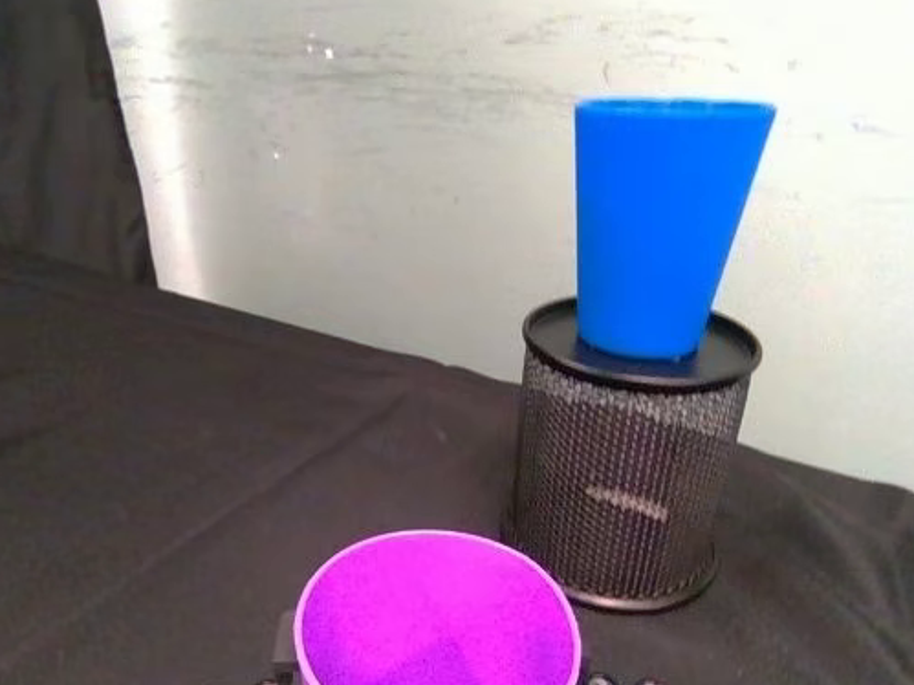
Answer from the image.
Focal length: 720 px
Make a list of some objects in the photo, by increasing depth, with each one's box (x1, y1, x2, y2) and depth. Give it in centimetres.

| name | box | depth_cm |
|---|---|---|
| blue cup | [575, 99, 775, 361] | 22.1 |
| black mesh container | [504, 299, 760, 612] | 24.9 |

